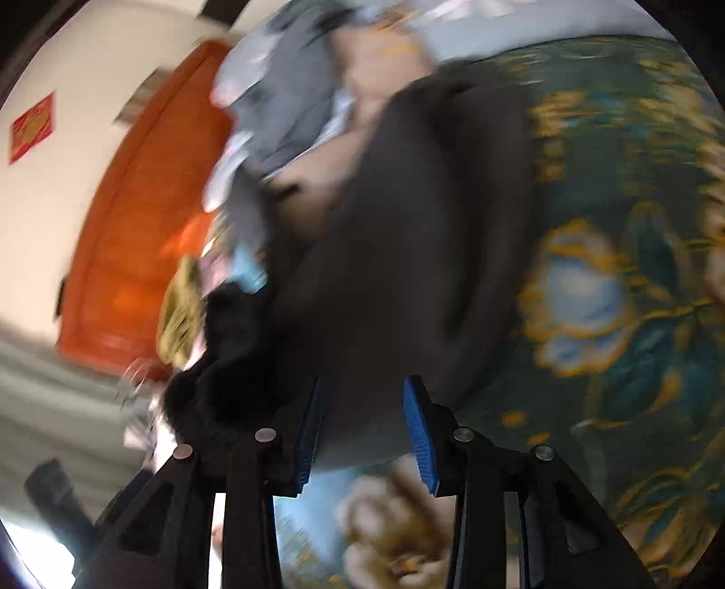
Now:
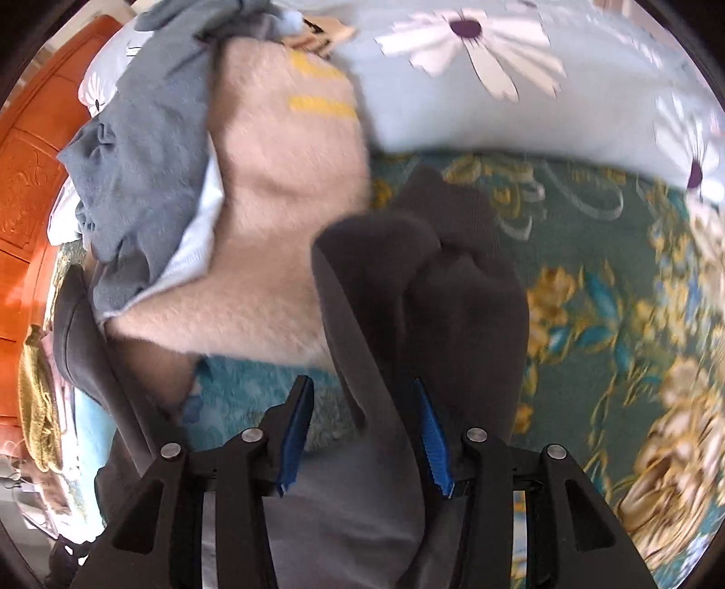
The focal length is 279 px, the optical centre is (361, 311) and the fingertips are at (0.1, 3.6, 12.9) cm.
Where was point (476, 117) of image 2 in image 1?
[489, 35]
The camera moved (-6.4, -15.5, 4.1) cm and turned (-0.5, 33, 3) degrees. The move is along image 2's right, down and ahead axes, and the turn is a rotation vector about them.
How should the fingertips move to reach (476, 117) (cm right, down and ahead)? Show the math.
In image 1: (489, 35)
Lens distortion: too large to triangulate
Estimated depth ≈ 15.2 cm
Right of the camera ≈ 8.3 cm
Down from the camera ≈ -14.0 cm
Offset = (right, down, depth) − fingertips = (8.3, -14.0, 15.2) − (0.1, 3.6, 12.9) = (8.2, -17.6, 2.3) cm
Between the fingers? no
